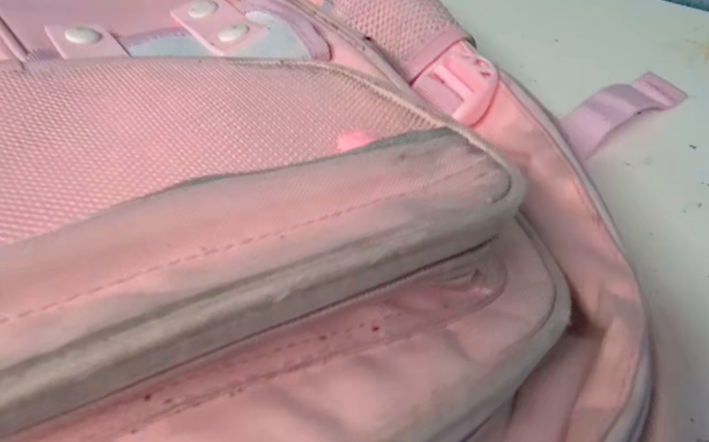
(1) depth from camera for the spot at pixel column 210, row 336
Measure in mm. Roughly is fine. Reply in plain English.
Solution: Measured from the camera, the spot at pixel column 210, row 336 is 124 mm away.
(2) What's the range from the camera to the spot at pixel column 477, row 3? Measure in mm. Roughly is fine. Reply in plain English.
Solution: By my estimate, the spot at pixel column 477, row 3 is 423 mm from the camera.
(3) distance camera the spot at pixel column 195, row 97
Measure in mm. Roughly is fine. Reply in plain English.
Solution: The spot at pixel column 195, row 97 has a depth from the camera of 246 mm.
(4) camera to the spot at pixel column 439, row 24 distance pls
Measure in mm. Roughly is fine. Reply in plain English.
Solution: By my estimate, the spot at pixel column 439, row 24 is 350 mm from the camera.
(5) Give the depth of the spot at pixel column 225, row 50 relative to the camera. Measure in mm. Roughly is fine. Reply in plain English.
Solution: The spot at pixel column 225, row 50 lies at roughly 345 mm from the camera.
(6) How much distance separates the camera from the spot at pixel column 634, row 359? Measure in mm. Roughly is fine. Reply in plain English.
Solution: The z-distance from the camera to the spot at pixel column 634, row 359 is 203 mm.
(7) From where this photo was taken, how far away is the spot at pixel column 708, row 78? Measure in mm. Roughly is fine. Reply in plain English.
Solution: From the lens, the spot at pixel column 708, row 78 is about 353 mm away.
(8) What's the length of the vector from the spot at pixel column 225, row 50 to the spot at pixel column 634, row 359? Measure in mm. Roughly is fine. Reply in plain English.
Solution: The 3D distance between the spot at pixel column 225, row 50 and the spot at pixel column 634, row 359 comes to 255 mm.
